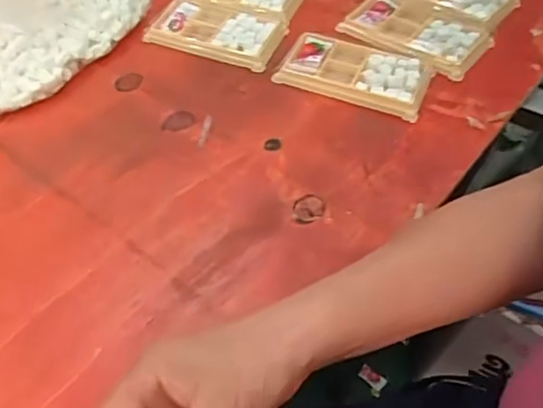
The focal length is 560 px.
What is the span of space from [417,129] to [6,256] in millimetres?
371

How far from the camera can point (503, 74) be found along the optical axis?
1.931 feet

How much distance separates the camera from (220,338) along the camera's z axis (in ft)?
0.93

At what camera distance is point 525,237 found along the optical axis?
362 millimetres

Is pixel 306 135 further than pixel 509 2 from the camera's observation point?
No

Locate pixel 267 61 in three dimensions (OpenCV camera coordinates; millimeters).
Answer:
(-8, -145, 579)

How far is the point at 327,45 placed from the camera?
0.58 meters

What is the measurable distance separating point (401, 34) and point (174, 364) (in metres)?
0.46

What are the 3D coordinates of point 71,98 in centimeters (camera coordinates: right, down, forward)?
(-19.7, -10.4, 52.2)

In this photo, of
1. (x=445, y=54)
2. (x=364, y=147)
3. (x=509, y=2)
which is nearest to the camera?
(x=364, y=147)

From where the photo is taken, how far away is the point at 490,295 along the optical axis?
366 mm

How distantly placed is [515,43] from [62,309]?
0.52 meters

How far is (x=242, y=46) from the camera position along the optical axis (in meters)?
0.58

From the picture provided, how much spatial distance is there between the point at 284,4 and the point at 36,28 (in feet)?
0.89

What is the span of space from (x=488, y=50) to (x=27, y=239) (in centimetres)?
47.7

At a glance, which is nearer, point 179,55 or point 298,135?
point 298,135

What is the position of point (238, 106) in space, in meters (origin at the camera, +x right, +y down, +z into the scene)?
(-0.035, -0.094, 0.543)

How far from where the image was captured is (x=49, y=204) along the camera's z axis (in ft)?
1.45

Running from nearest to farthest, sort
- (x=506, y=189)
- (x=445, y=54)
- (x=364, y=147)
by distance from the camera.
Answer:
(x=506, y=189), (x=364, y=147), (x=445, y=54)

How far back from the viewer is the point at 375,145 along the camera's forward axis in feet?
1.70

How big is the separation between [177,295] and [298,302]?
13.4cm

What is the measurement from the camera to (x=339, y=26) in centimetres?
62.1
